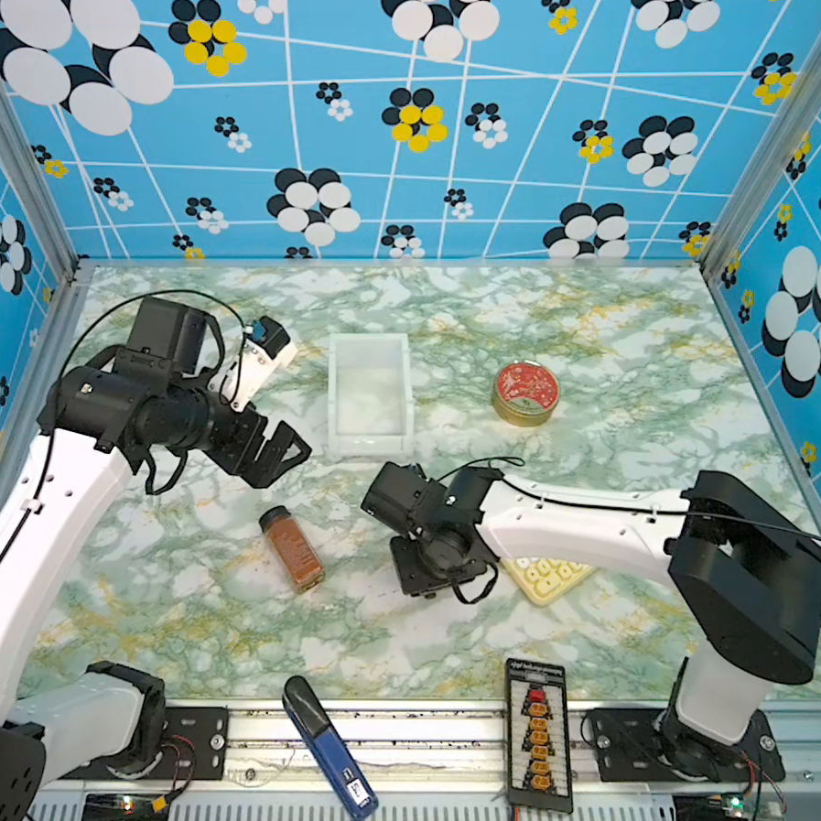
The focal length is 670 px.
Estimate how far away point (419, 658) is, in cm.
81.5
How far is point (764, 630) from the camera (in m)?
0.447
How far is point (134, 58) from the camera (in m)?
0.966
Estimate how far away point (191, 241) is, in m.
1.238
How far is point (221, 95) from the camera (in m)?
1.014
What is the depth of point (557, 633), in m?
0.826
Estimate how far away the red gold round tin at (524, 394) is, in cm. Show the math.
True size ≈ 9.9 cm
Edge pixels: (499, 369), (548, 418)
Size in pixels = √((548 − 499)² + (418 − 369)²) = 69 px
Depth = focal length × true size ÷ size in pixels = 670 × 9.9 ÷ 69 = 96.1 cm
